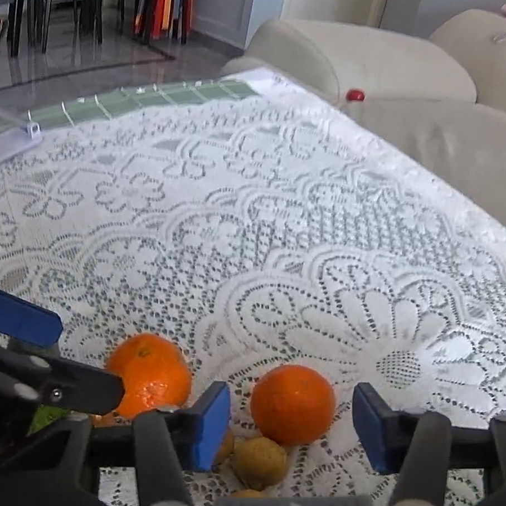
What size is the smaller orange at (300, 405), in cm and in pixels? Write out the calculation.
Physical size ≈ 4.3 cm
Edges: (250, 405), (335, 405)
Apparent size = 335 − 250 = 85 px
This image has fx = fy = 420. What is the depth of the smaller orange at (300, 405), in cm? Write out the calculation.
Distance from the camera = focal length × physical size / apparent size = 420 × 4.3 / 85 = 21.2 cm
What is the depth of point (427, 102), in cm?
78.4
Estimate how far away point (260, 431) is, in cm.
20.9
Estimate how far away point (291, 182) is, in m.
0.416
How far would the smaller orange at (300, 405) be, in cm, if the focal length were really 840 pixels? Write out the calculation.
Distance from the camera = focal length × physical size / apparent size = 840 × 4.3 / 85 = 42.5 cm
